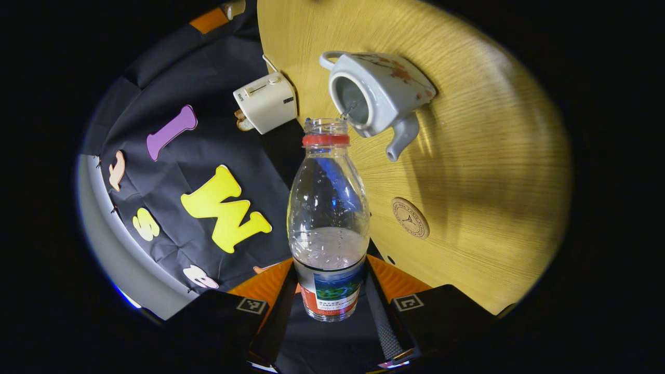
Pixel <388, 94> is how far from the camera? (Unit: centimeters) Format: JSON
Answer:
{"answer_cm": 7.6}
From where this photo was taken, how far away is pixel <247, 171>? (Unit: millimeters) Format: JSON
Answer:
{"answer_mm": 536}
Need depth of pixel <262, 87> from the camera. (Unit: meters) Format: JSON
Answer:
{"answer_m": 0.305}
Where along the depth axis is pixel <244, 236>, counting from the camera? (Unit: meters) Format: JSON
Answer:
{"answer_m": 0.570}
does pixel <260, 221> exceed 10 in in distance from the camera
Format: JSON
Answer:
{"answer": true}
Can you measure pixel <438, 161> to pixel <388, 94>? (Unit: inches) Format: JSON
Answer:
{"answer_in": 4.4}
